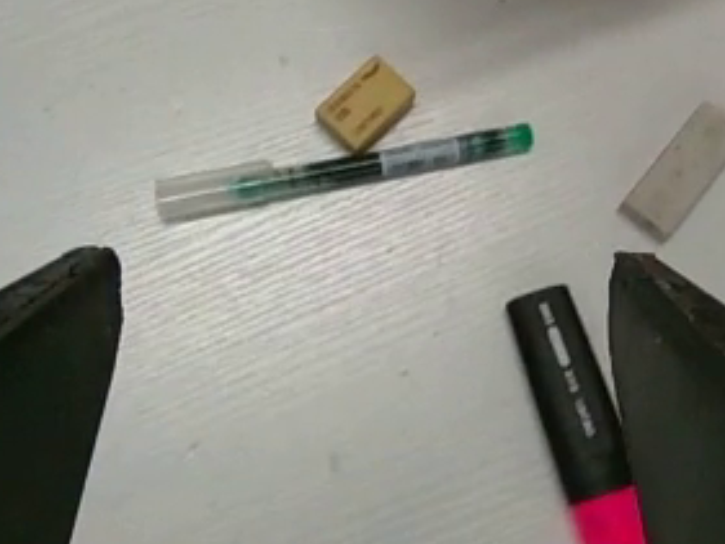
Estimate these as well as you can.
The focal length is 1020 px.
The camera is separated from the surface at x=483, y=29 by 39.3 centimetres.
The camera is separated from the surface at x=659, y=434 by 12.3 centimetres.
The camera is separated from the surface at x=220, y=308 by 37.2 centimetres.
